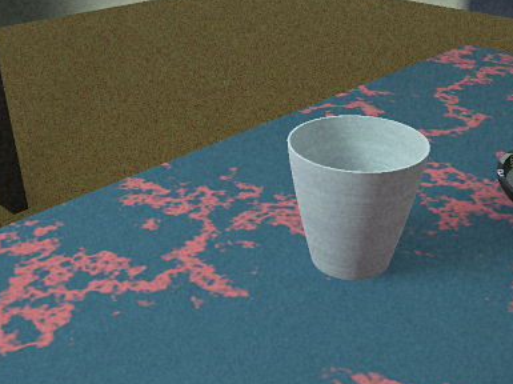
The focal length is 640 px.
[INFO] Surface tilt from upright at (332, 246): 13°
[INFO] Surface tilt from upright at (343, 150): 10°
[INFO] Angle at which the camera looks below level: 28°
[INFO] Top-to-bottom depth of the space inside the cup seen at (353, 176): 7.7 centimeters
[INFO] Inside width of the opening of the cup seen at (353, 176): 7.8 centimeters
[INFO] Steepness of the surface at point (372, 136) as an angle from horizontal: 81°
